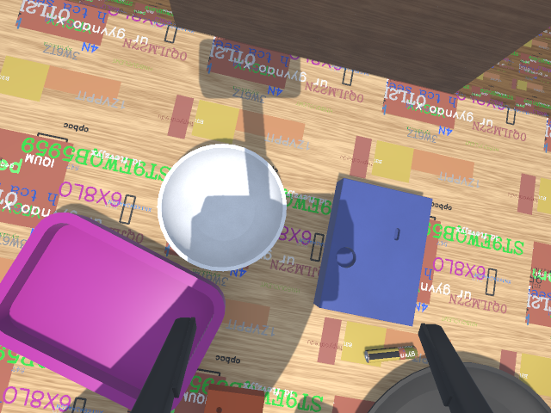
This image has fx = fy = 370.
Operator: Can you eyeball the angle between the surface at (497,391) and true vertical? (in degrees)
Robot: 72°.
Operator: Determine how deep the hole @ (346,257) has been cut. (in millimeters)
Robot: 8 mm.
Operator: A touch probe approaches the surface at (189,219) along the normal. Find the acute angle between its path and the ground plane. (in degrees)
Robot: 56°.
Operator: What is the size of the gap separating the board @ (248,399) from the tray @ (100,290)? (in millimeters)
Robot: 16 mm.
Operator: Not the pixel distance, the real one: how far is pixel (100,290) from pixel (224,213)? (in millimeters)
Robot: 117 mm.
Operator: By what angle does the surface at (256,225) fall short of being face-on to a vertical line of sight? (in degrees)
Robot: 37°.
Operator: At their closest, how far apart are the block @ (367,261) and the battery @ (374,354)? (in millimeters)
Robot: 21 mm.
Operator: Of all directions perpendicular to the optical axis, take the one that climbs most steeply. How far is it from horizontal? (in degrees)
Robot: 9°.
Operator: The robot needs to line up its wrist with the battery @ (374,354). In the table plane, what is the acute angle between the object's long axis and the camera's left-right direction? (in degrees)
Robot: 4°.
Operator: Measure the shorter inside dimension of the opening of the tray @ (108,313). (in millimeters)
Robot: 91 mm.
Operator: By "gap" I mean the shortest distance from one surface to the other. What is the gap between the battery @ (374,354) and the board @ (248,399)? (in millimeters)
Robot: 91 mm.
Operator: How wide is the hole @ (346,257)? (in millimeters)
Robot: 17 mm.
